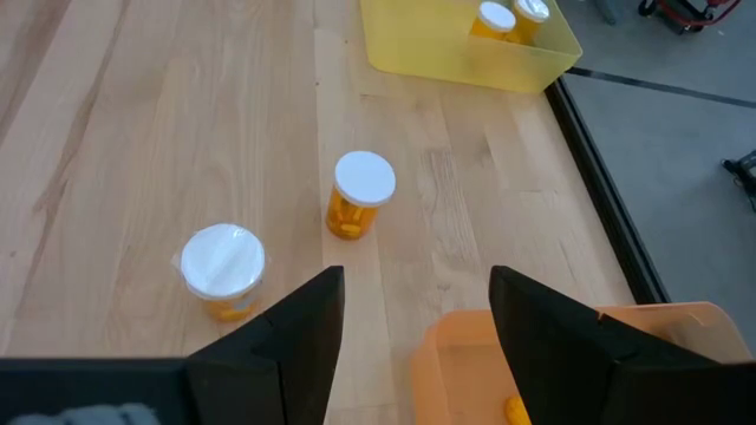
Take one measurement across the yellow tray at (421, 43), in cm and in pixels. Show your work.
True span: about 25.3 cm
Opposite edges: (366, 46), (579, 46)
Apparent span = 579 - 366 = 213 px
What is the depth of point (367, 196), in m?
0.26
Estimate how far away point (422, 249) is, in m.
0.33
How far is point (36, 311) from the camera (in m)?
0.23
